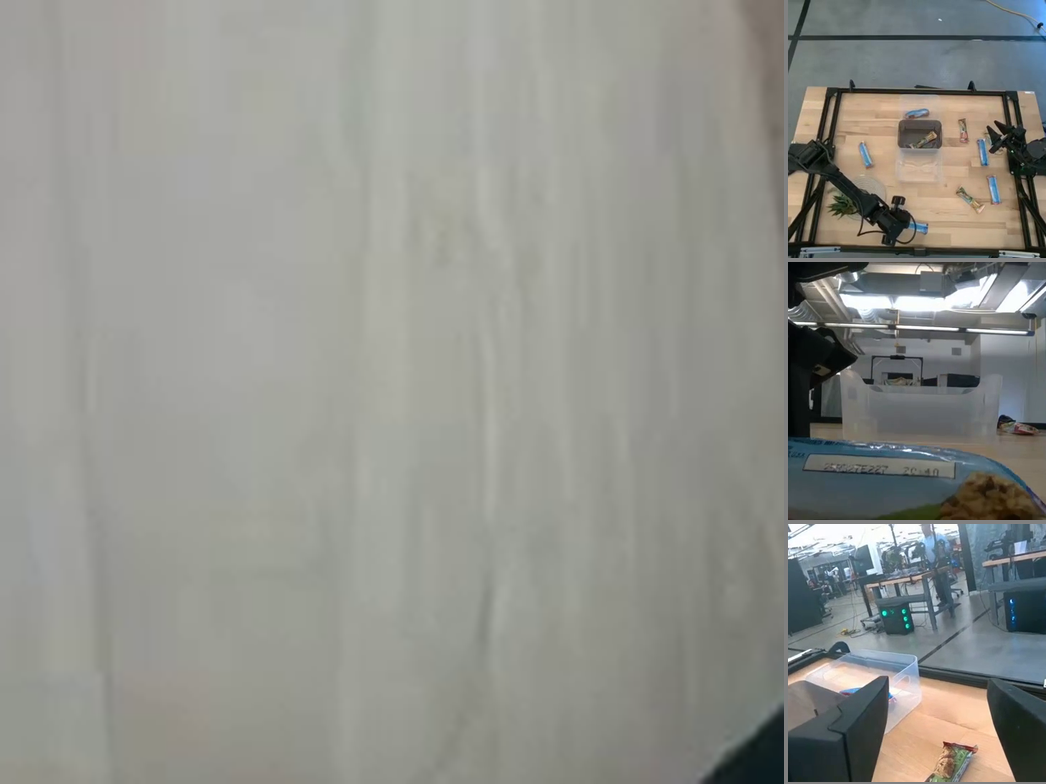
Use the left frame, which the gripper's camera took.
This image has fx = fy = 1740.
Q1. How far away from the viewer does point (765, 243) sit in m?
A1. 0.114 m

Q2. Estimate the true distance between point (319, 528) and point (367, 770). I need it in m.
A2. 0.016 m

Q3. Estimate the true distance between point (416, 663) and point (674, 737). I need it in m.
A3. 0.017 m

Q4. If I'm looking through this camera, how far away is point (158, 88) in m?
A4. 0.125 m

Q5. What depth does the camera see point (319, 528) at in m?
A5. 0.117 m

